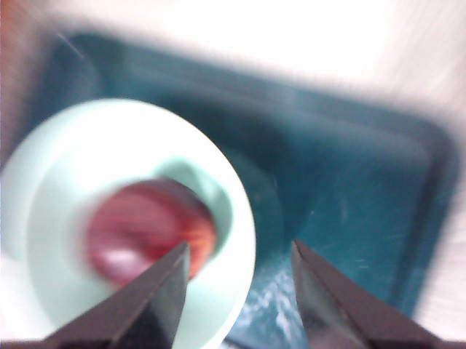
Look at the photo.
What's the along-axis gap between the gripper tips and the dark tray near (350, 177)?
61 millimeters.

what's the side-to-side gap from the fingers to the dark tray near (350, 177)
60 millimeters right.

